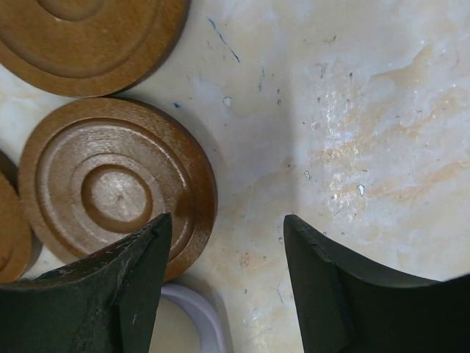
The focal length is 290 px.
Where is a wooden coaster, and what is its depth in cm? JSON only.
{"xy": [108, 163], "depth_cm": 15.2}
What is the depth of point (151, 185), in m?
0.154
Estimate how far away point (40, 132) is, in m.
0.145
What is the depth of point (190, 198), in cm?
15.2
